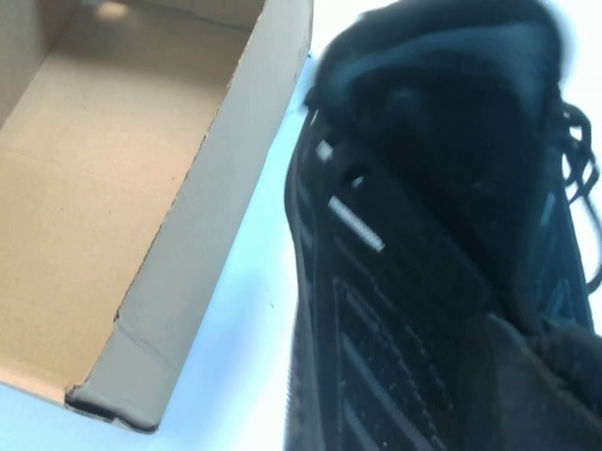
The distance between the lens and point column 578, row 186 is 40.2cm.
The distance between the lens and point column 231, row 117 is 30.8cm.
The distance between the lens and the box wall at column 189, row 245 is 30.3cm.
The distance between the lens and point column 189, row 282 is 32.3cm.
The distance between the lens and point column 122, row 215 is 40.6cm.
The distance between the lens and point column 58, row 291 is 38.5cm.
